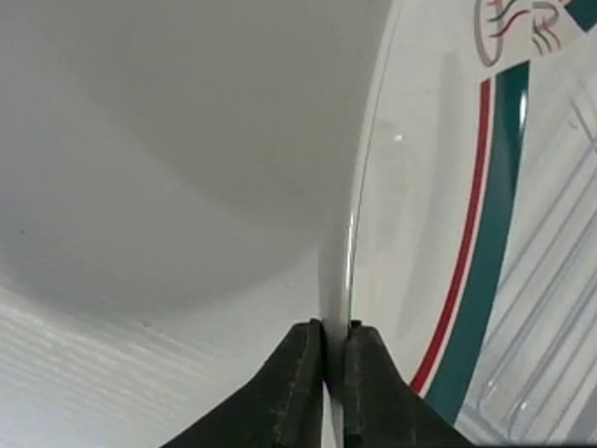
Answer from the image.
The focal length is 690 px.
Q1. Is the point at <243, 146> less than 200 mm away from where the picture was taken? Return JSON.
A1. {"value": false}

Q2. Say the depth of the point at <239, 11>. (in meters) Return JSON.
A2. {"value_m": 0.274}

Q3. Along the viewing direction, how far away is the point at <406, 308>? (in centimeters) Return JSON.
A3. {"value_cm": 23.1}

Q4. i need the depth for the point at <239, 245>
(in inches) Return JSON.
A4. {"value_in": 11.7}

